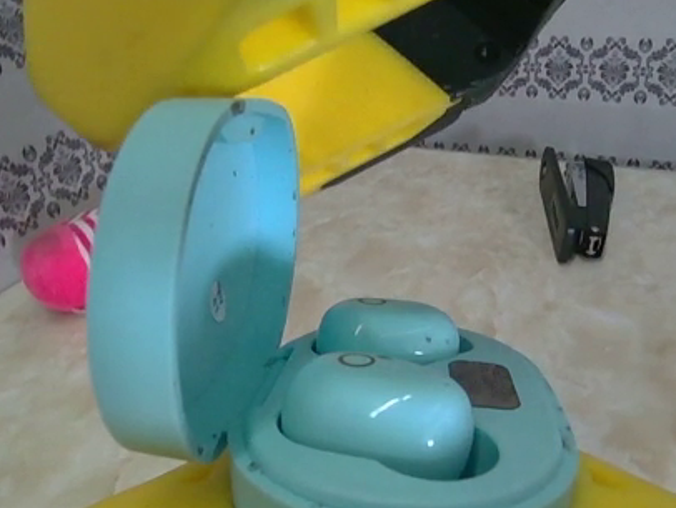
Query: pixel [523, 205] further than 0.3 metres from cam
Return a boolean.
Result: true
